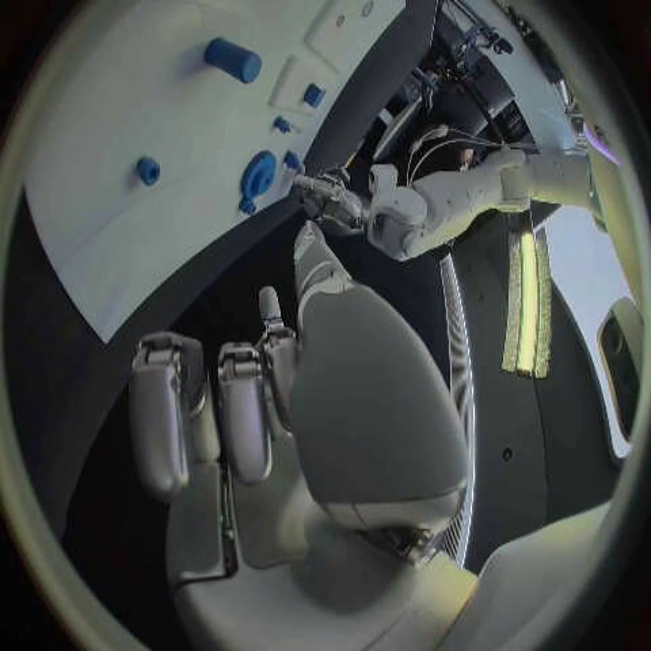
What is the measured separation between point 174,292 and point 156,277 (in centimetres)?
6.9

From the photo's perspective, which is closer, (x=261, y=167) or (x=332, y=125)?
(x=261, y=167)

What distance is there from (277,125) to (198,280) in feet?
0.757

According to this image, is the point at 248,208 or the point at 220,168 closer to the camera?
the point at 220,168

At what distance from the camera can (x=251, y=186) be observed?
21.3cm

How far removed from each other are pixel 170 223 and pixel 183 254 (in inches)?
2.21

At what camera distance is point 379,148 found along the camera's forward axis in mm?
1231

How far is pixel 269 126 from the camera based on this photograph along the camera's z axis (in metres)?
0.167

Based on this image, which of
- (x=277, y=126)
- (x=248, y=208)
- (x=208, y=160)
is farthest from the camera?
(x=248, y=208)

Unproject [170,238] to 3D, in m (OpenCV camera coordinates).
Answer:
(-0.159, -0.074, 0.147)

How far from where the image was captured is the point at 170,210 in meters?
0.126

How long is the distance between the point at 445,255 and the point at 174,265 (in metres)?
2.636

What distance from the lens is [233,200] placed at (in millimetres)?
215

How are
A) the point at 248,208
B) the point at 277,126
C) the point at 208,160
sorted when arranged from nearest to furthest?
the point at 208,160, the point at 277,126, the point at 248,208

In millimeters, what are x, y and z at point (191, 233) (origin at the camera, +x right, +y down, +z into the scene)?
(-155, -88, 178)

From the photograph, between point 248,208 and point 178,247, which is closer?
point 178,247

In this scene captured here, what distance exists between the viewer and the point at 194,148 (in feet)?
0.346

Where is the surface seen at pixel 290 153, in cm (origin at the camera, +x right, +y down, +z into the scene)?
(-4.9, -22.5, 24.9)

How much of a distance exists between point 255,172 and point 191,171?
96 mm

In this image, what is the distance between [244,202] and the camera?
0.761 feet

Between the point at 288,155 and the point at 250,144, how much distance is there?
10.3 cm

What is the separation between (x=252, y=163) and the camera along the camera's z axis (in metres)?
0.190

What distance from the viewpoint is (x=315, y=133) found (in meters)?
0.268
